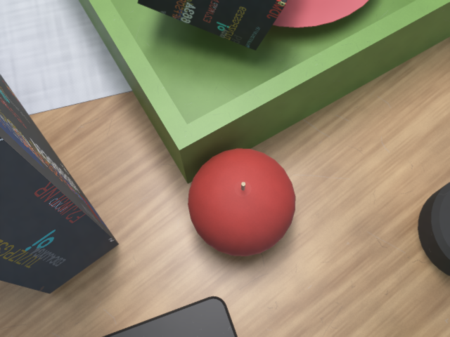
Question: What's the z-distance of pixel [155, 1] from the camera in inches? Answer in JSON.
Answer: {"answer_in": 15.1}

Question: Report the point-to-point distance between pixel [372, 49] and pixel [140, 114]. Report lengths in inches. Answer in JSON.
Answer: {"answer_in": 7.1}

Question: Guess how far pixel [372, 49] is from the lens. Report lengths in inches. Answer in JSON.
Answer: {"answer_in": 14.4}

